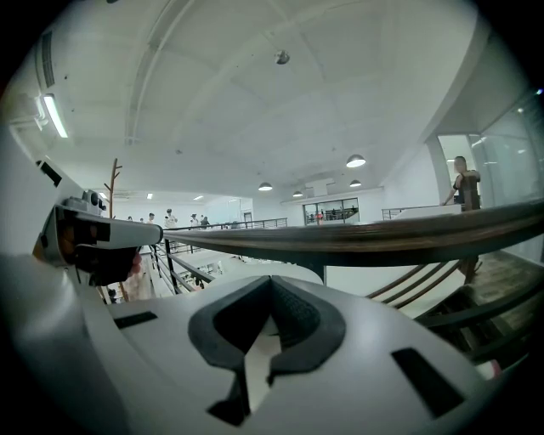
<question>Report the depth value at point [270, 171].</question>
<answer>Around 556.9 centimeters.</answer>
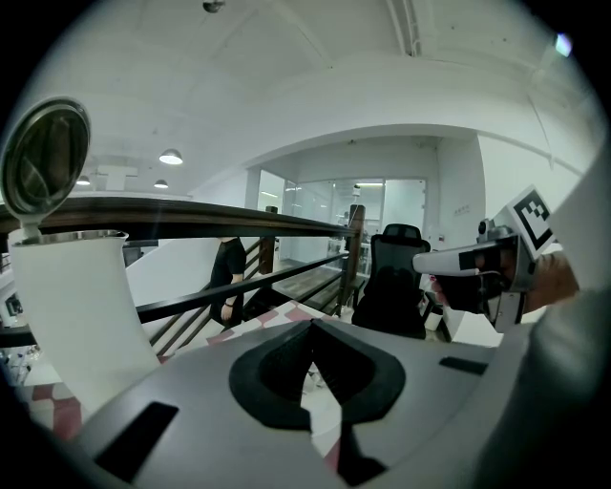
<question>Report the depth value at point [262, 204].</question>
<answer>Around 364.0 centimeters.</answer>
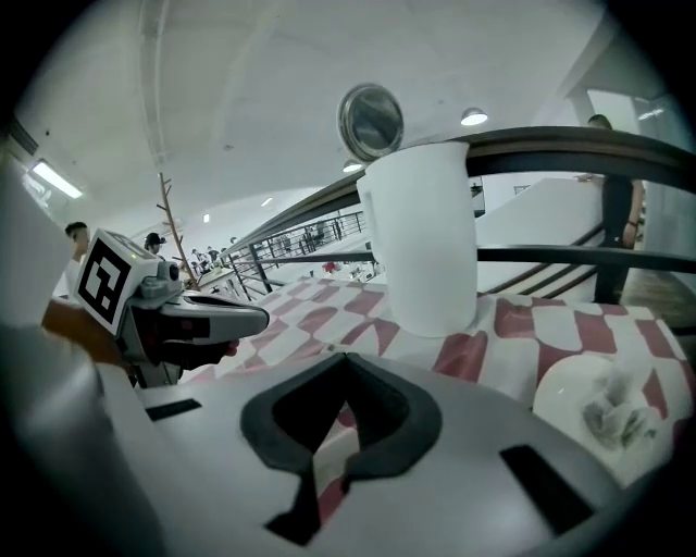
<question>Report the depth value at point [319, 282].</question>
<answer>Around 53.5 centimeters.</answer>
